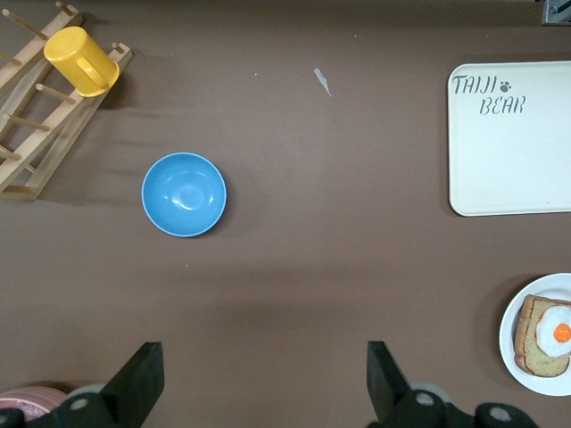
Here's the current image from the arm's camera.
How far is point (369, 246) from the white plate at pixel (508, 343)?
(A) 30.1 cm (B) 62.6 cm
A

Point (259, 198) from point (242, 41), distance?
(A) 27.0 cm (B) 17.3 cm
A

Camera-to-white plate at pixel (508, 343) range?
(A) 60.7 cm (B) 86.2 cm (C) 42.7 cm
A

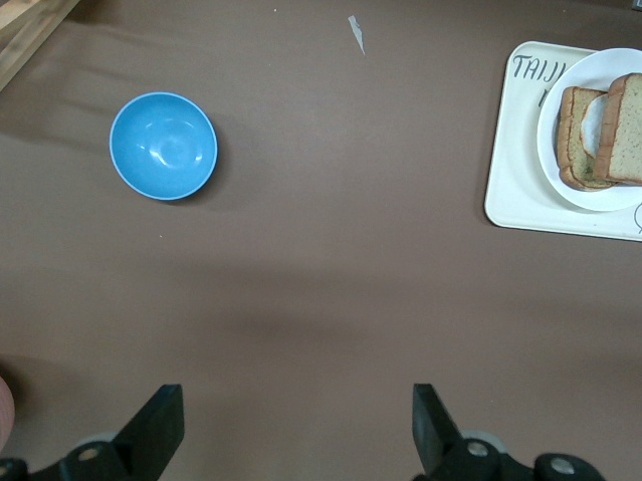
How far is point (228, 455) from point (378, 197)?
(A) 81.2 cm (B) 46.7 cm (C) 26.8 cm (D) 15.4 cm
B

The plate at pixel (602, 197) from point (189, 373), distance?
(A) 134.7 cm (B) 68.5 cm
B

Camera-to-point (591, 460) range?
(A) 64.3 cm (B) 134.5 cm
A

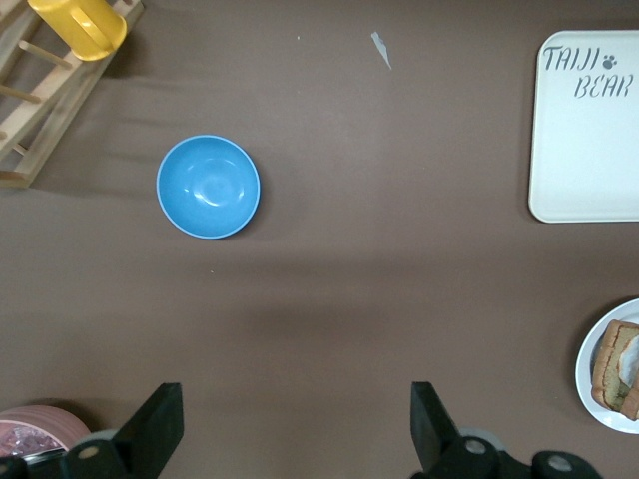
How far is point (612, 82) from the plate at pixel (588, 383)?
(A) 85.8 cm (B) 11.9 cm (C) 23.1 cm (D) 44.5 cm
D

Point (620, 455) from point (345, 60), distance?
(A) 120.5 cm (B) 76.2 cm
B

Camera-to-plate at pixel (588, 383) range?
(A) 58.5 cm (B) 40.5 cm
A

